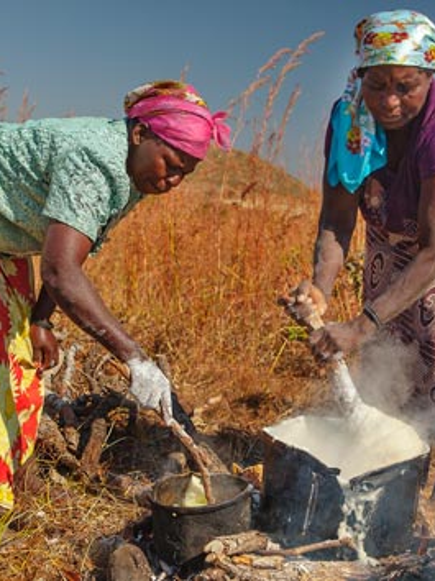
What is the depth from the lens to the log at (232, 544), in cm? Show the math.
Edge pixels: (202, 551), (269, 537)
Actual span across the view ≈ 20.9 cm
Span in the image = sqrt((269 - 202)^2 + (551 - 537)^2) = 68 px
Focal length ≈ 770 px
Distance from the camera = focal length * actual span / span in the image = 770 * 20.9 / 68 = 236.7 cm
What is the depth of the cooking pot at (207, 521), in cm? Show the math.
Edge pixels: (150, 519), (251, 519)
Actual span across the view ≈ 30.8 cm
Span in the image = 251 - 150 = 101 px
Distance from the camera = focal length * actual span / span in the image = 770 * 30.8 / 101 = 234.8 cm
